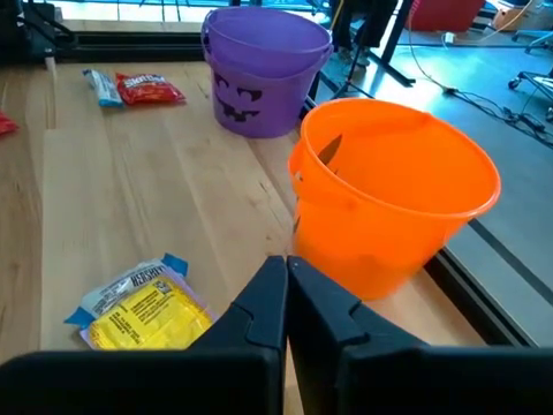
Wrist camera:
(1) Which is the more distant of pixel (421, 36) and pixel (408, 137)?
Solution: Depth comparison of pixel (421, 36) and pixel (408, 137): the farther is pixel (421, 36).
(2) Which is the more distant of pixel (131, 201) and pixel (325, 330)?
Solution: Depth comparison of pixel (131, 201) and pixel (325, 330): the farther is pixel (131, 201).
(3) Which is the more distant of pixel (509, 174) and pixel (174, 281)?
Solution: Depth comparison of pixel (509, 174) and pixel (174, 281): the farther is pixel (509, 174).
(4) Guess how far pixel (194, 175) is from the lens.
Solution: From the viewpoint of this photo, pixel (194, 175) is 39.3 cm away.
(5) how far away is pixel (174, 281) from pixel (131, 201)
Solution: The distance from pixel (131, 201) to pixel (174, 281) is 11.8 cm.
